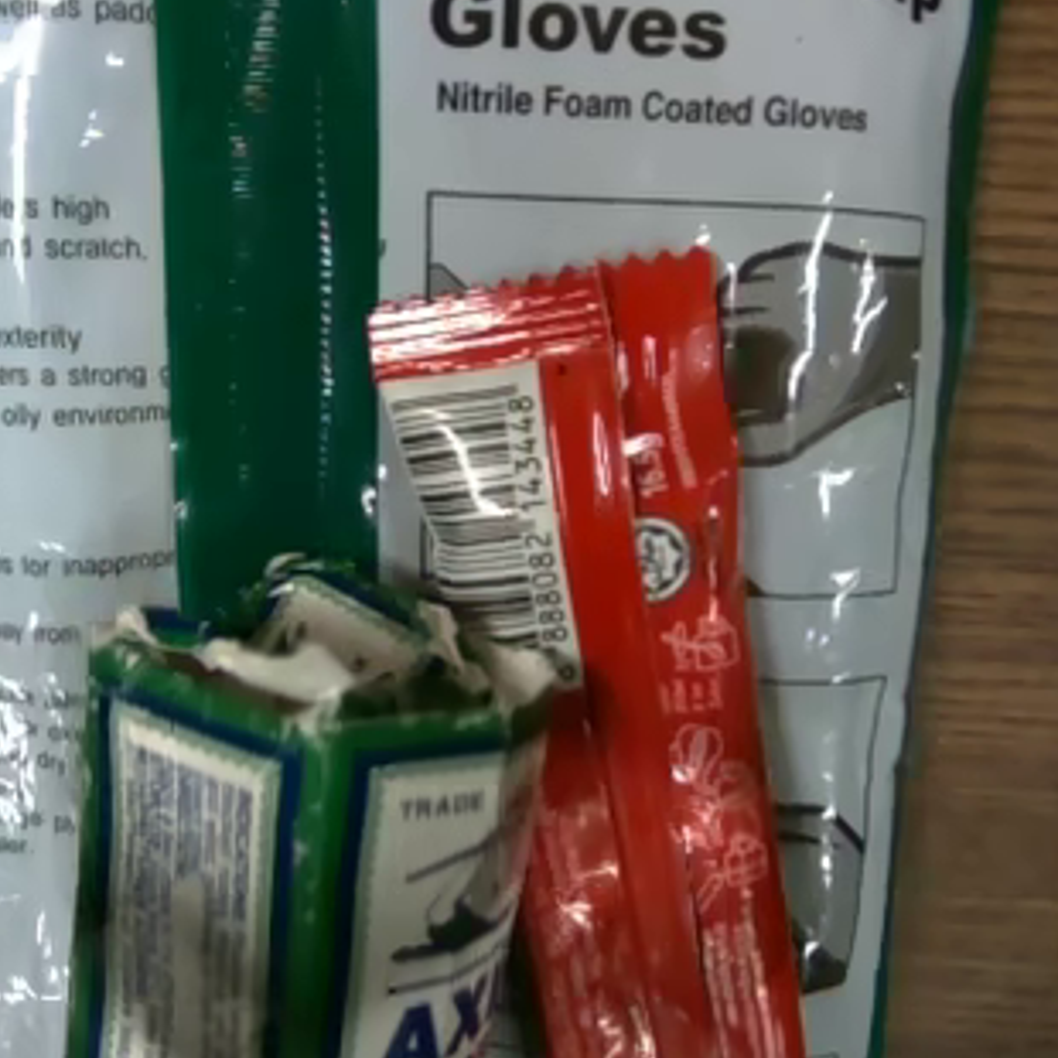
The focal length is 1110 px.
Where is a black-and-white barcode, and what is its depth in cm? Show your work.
Pixel: (462, 418)
Edges: (460, 376), (500, 639)
Size in pixels = √((500 − 460)² + (639 − 376)²) = 266 px
True size ≈ 2.6 cm
Depth = focal length × true size ÷ size in pixels = 1110 × 2.6 ÷ 266 = 10.8 cm
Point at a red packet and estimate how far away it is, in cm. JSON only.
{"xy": [660, 291], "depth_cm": 10.7}
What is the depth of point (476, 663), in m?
0.101
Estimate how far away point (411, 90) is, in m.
0.106
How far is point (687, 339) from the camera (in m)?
0.107
